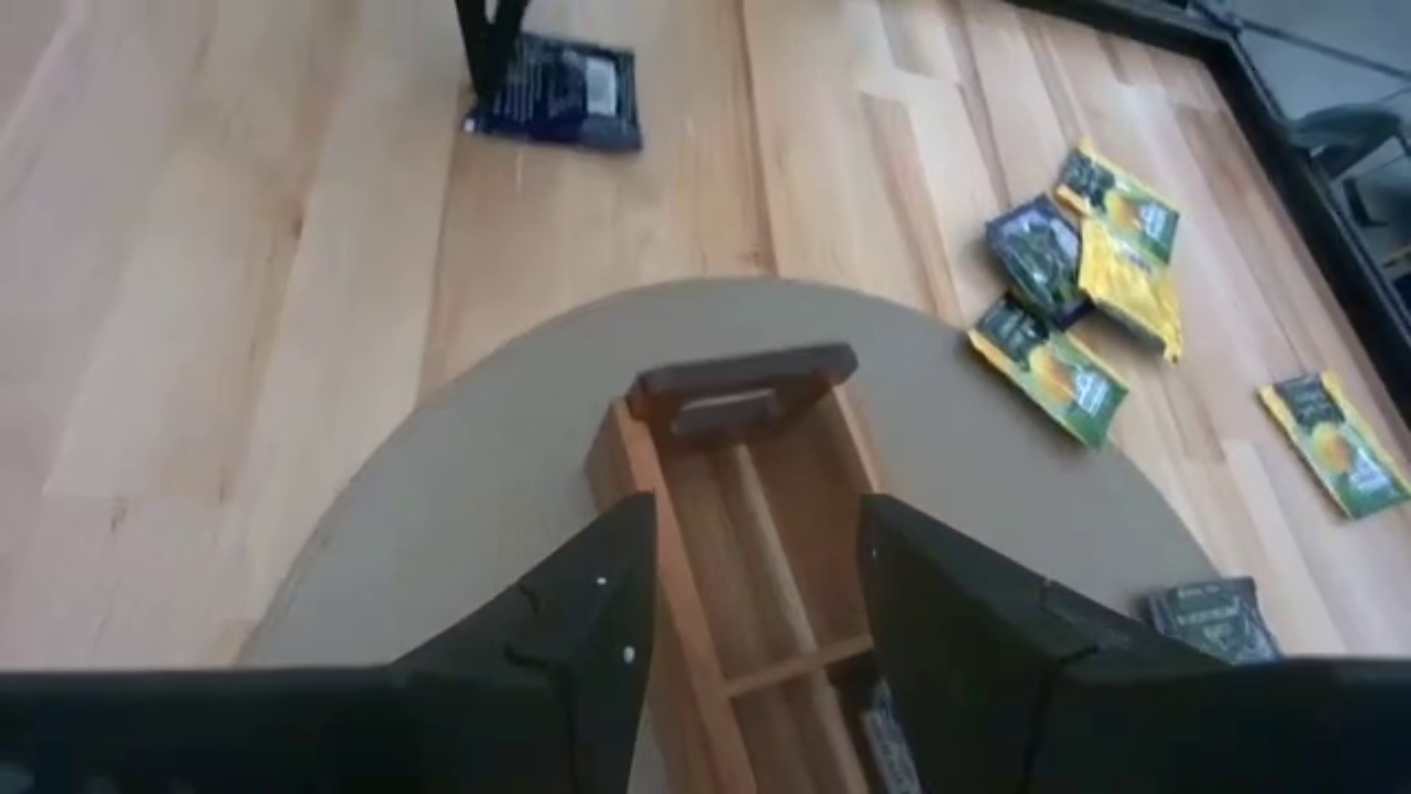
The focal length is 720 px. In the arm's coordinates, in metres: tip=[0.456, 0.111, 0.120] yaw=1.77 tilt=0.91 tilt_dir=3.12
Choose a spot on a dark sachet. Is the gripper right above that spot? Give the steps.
Dark sachet: pixel (565, 95)
Spot straight below the gripper: (617, 663)
Error right in the picture ≈ -0.041 m
Error up in the picture ≈ 0.233 m
Picture right, in the arm's axes = (cos(yaw), sin(yaw)) = (cos(1.77), sin(1.77)) = (-0.198, 0.980)
Picture up, in the arm's axes = (-sin(yaw), cos(yaw)) = (-0.980, -0.198)
Move = error right × picture right + error up × picture up = -0.041 × (-0.198, 0.980) + 0.233 × (-0.980, -0.198) = (-0.220, -0.086) m
New position = tip + move = (0.456, 0.111) + (-0.220, -0.086) = (0.236, 0.025) m
Length of the move = √((-0.220)² + (-0.086)²) = 0.236 m
Lined up (within 0.02 m)? 0.236 ≥ 0.02, so no
